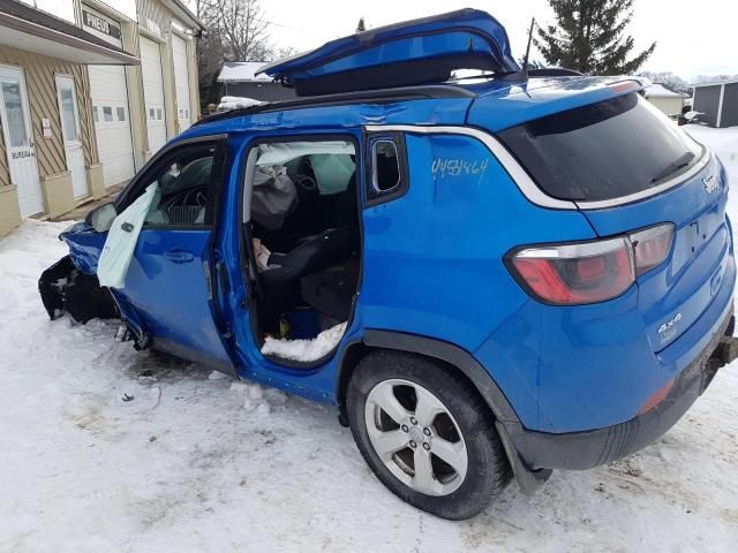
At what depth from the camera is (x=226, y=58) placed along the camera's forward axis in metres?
50.9

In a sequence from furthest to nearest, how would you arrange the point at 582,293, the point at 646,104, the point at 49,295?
1. the point at 49,295
2. the point at 646,104
3. the point at 582,293

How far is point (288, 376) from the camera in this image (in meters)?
3.12

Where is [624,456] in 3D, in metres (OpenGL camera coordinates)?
(0.98, -0.69, -2.22)

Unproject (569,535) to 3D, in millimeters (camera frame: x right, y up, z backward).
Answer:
(846, -1095, -2451)

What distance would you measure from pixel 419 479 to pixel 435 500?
0.11 meters

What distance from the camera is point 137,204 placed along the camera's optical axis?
12.2 ft

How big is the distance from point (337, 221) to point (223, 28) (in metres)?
53.6

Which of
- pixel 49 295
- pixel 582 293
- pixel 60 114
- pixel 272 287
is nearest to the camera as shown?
pixel 582 293

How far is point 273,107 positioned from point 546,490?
2.33 m

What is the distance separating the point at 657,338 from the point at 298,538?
5.45 feet

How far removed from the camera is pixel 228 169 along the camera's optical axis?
3.16 metres

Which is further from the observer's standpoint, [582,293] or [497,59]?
[497,59]

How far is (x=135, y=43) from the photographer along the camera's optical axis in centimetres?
1577

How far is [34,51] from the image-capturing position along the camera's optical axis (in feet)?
32.2

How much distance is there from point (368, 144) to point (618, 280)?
116 centimetres

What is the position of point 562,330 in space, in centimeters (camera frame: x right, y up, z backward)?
(67, -18, -200)

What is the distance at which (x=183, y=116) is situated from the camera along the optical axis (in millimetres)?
22062

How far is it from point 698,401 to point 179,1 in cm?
1987

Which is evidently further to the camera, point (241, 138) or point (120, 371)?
point (120, 371)

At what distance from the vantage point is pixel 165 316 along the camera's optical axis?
147 inches

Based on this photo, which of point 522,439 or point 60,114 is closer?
point 522,439

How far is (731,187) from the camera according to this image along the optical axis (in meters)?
12.0
